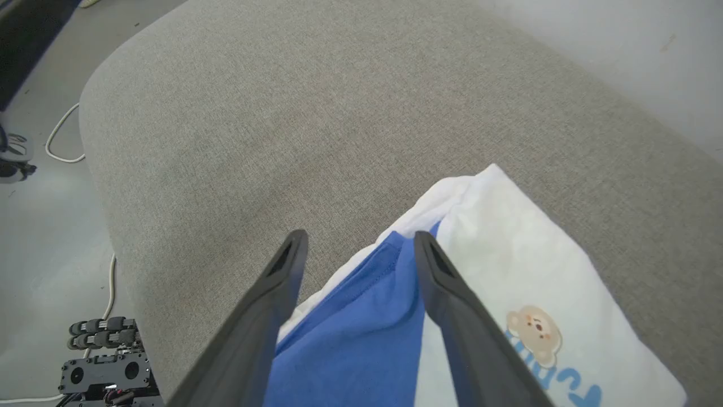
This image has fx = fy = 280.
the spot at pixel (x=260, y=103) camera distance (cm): 28
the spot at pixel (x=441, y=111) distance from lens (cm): 24
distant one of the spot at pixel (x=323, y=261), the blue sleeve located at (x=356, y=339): spot at pixel (x=323, y=261)
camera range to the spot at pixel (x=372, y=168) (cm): 23
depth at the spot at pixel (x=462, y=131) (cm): 23
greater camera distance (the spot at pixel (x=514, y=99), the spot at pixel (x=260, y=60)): spot at pixel (x=260, y=60)
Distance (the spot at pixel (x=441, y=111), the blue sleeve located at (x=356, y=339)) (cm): 19
